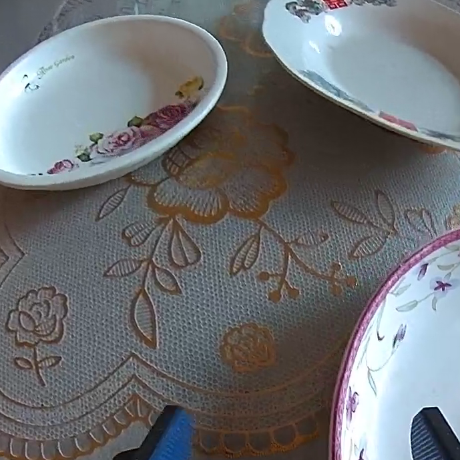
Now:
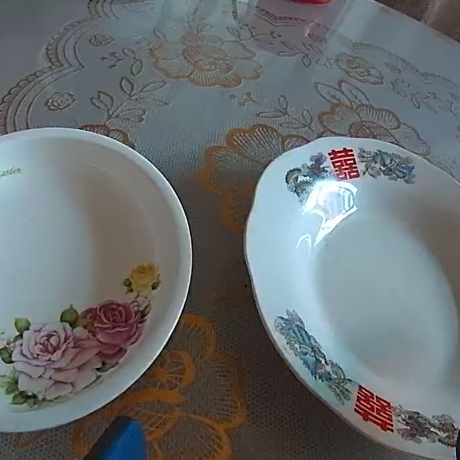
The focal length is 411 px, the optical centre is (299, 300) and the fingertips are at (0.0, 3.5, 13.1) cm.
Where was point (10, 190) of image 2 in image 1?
[68, 70]
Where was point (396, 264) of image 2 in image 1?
[397, 59]
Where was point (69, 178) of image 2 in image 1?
[115, 49]
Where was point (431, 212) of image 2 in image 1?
[417, 23]
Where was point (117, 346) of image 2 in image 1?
[176, 122]
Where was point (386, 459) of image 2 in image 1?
[429, 188]
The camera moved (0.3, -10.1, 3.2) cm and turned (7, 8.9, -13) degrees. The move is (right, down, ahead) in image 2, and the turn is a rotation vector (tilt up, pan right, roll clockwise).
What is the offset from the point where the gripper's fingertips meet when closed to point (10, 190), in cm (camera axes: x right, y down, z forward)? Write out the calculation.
In image 1: (68, 70)
Lens distortion: too large to triangulate
Depth by eye ≈ 16.3 cm
Right of the camera ≈ -14.5 cm
Down from the camera ≈ -5.5 cm
Offset = (right, down, depth) - fingertips = (-14.5, -5.5, 16.3) - (0.0, 3.5, 13.1) = (-14.5, -9.0, 3.2) cm
Between the fingers? no
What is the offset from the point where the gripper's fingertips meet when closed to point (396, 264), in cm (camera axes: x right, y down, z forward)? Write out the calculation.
In image 1: (397, 59)
Lens distortion: too large to triangulate
Depth by eye ≈ 24.3 cm
Right of the camera ≈ 5.9 cm
Down from the camera ≈ -2.2 cm
Offset = (right, down, depth) - fingertips = (5.9, -2.2, 24.3) - (0.0, 3.5, 13.1) = (5.9, -5.7, 11.2) cm
Between the fingers? no
